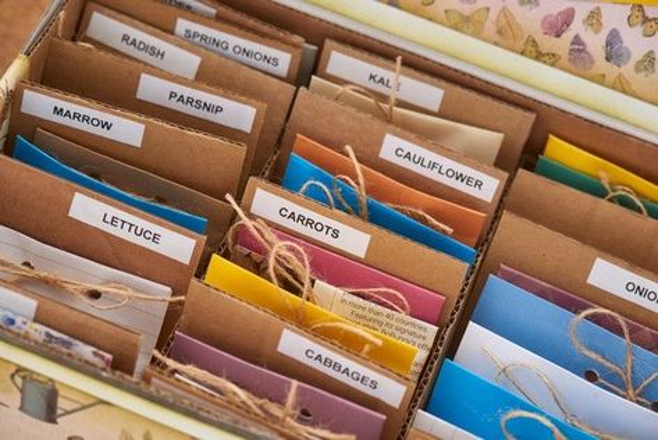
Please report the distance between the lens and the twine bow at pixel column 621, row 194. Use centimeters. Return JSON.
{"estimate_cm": 84.3}
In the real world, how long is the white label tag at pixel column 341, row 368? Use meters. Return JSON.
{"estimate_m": 0.060}
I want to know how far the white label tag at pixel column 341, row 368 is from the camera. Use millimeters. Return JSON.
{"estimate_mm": 735}
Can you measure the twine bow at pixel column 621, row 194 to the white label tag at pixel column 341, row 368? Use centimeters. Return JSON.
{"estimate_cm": 19.6}
